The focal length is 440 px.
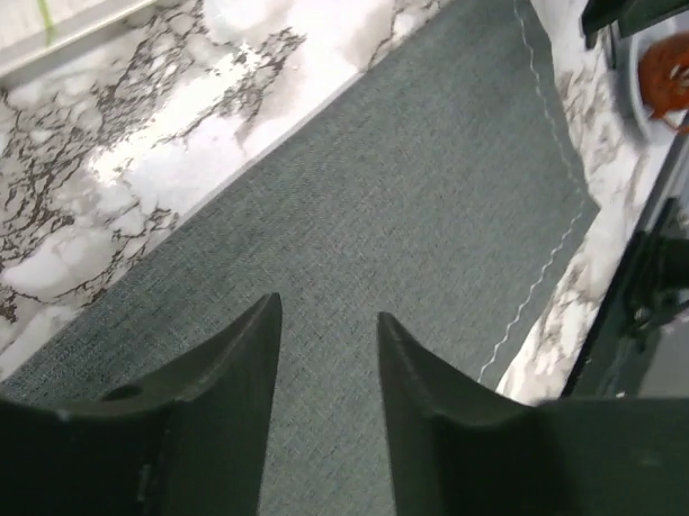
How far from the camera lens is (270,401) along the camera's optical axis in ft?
0.426

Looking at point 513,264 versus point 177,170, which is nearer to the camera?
point 177,170

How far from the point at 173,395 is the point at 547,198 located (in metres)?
0.390

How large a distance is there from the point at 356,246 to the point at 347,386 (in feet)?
0.271

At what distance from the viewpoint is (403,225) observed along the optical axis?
28.7 cm

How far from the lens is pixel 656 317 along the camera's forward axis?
0.533m

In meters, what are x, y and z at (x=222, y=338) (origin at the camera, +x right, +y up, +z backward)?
(-0.032, -0.021, -0.113)

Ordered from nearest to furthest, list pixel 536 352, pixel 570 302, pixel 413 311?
pixel 413 311 < pixel 536 352 < pixel 570 302

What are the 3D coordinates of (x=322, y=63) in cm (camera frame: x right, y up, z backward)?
(-1.2, 11.0, -25.1)

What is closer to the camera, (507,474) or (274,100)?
(507,474)

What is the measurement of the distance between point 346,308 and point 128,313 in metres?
0.118

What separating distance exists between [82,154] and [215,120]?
2.40 inches

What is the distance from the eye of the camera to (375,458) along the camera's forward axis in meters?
0.269

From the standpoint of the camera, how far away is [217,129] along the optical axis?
0.702ft

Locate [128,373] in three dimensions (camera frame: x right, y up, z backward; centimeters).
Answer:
(-9.4, -5.0, -18.9)

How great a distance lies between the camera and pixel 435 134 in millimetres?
305

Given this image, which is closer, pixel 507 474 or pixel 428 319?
pixel 507 474

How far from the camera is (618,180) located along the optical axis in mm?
487

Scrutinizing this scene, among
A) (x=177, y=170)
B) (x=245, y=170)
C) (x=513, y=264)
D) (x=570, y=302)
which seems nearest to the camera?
(x=177, y=170)

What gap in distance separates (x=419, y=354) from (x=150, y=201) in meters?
0.147

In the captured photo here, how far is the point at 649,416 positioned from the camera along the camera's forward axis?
0.110ft

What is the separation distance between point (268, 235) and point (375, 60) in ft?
0.438

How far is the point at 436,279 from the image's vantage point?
1.000 ft
